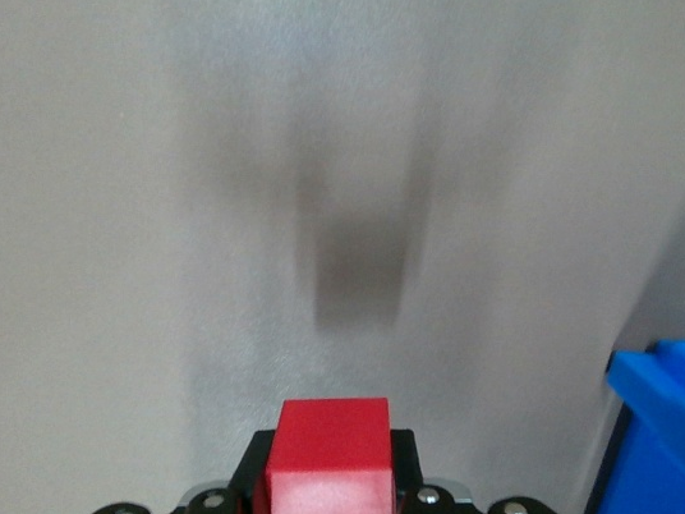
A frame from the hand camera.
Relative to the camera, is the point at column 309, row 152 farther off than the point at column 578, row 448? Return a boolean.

false

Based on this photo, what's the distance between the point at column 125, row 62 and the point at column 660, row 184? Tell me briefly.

About 0.218 metres apart.

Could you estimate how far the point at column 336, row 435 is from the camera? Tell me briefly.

The depth is 0.144 metres.

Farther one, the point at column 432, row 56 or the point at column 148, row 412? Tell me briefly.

It's the point at column 148, row 412.

